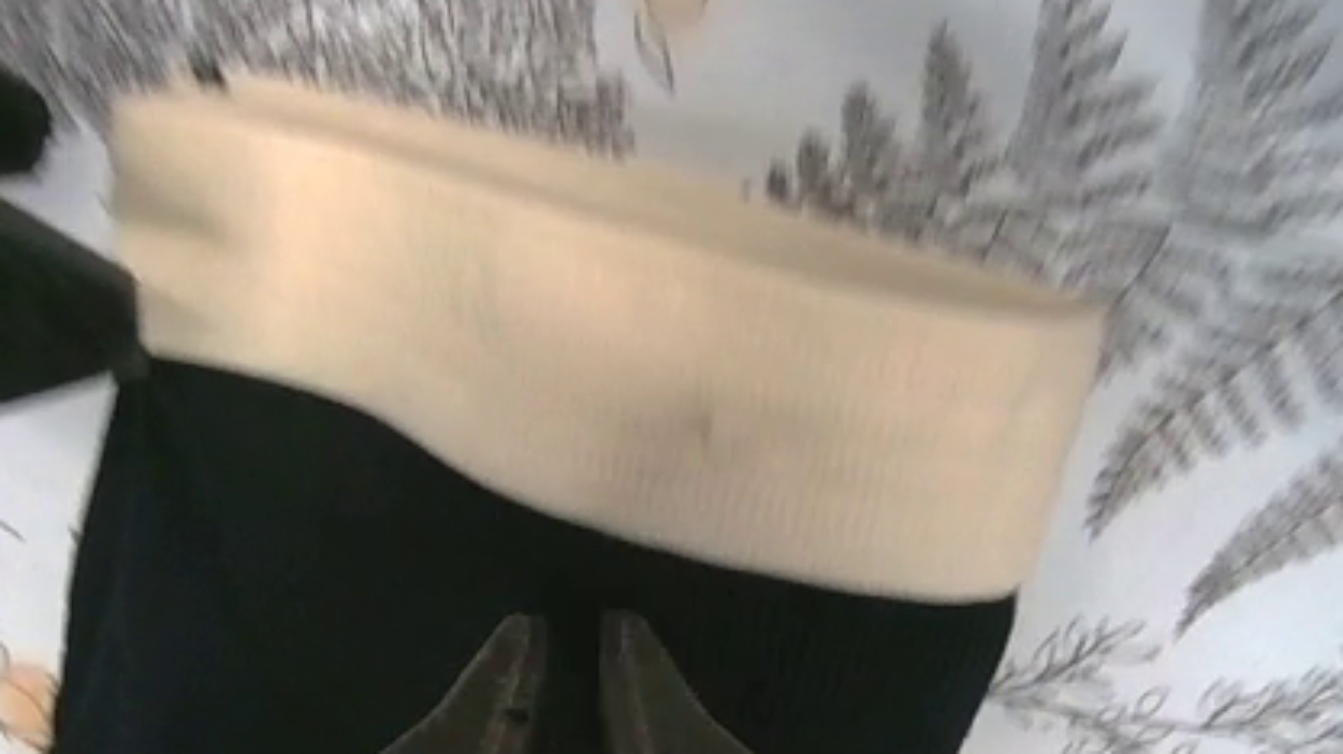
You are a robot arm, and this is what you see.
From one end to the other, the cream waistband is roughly 0.127 meters.
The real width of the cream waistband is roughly 0.046 meters.
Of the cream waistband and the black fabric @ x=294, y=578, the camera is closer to the cream waistband.
